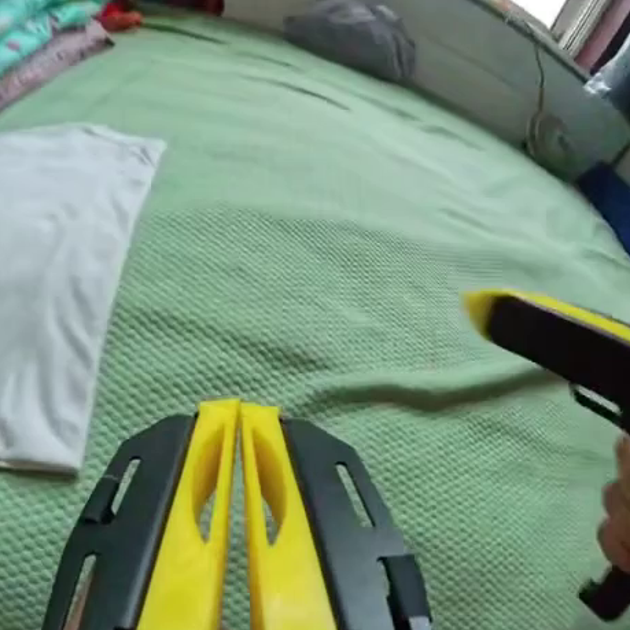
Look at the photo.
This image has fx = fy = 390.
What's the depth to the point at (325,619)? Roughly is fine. 6 cm
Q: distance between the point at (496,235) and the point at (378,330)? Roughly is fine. 41 cm
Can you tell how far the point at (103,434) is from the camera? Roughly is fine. 21 cm
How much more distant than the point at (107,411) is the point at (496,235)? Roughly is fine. 42 cm
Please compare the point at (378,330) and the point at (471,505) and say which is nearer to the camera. the point at (471,505)
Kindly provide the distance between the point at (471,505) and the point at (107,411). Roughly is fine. 29 cm
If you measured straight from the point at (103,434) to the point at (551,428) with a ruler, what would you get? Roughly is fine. 44 cm
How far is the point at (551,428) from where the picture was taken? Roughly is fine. 39 cm
